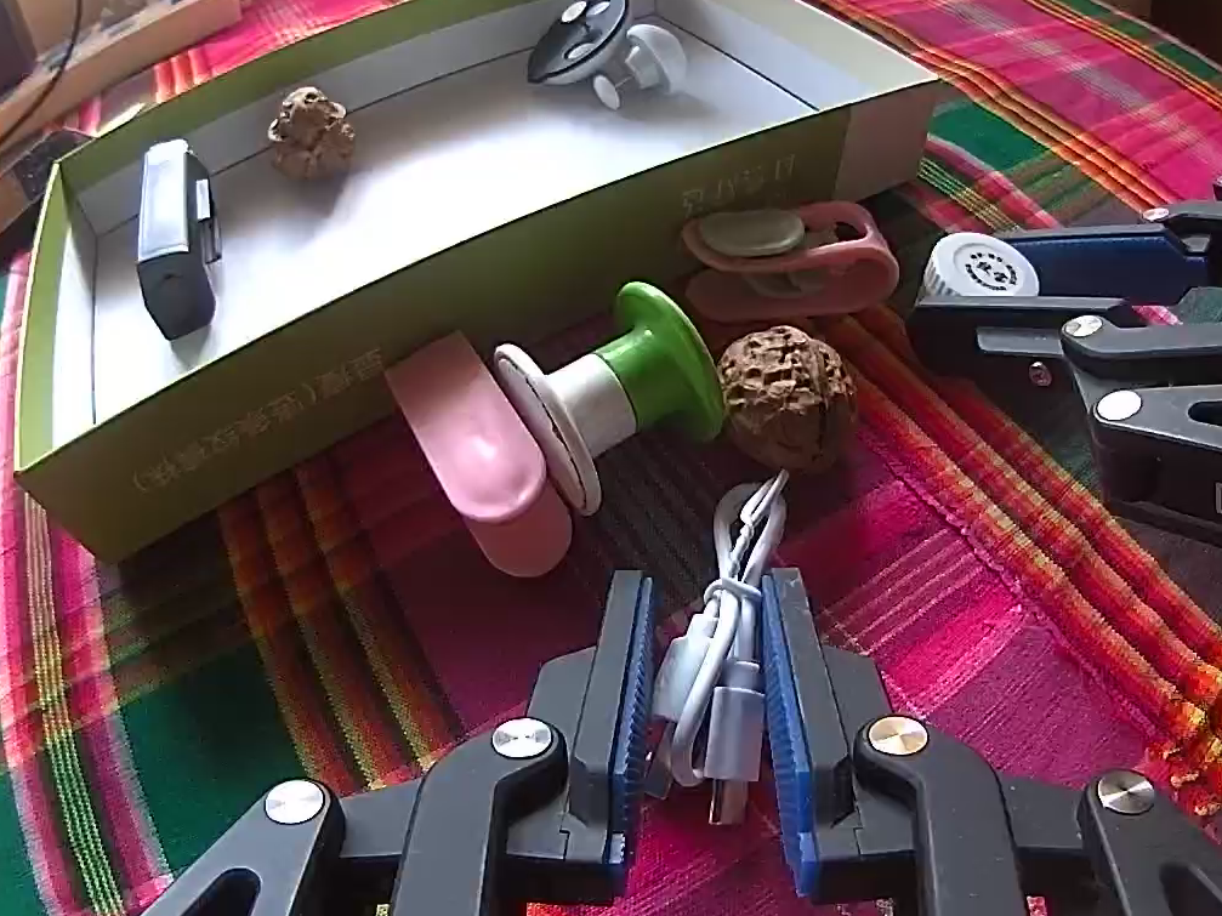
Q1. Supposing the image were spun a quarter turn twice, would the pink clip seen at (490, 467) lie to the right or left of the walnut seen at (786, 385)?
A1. right

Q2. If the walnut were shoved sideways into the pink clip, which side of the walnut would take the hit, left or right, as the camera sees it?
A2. left

